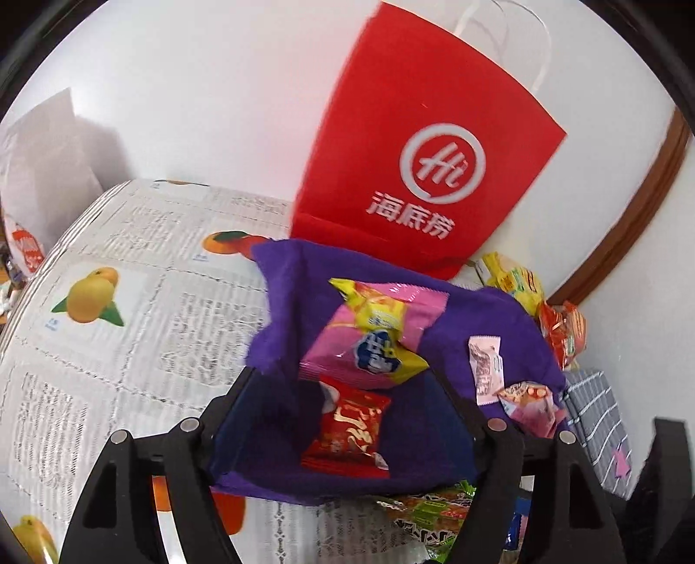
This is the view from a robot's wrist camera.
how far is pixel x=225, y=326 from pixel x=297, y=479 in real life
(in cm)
~13.3 centimeters
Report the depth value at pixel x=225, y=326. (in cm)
~20.2 centimeters
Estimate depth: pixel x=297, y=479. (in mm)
~117 millimeters
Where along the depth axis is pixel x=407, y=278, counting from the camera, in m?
~0.283 meters
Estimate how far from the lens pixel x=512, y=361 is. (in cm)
~29.6 centimeters
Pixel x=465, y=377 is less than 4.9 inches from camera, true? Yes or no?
no
